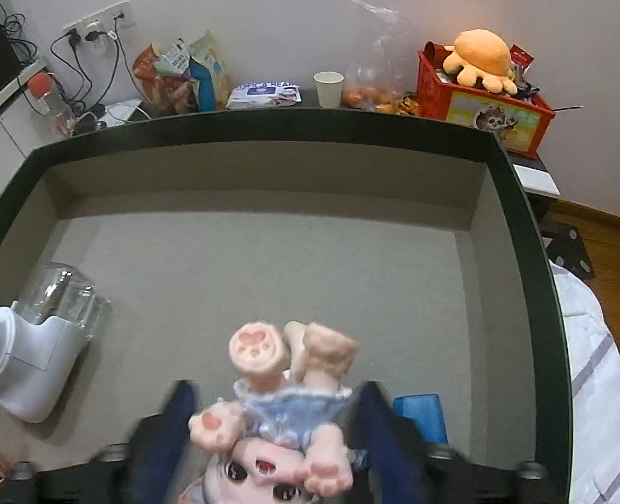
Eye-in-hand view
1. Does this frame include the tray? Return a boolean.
true
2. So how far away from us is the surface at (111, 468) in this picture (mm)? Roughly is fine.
53 millimeters
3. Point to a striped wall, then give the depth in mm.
no striped wall visible
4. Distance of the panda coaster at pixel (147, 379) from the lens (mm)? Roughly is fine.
no panda coaster visible
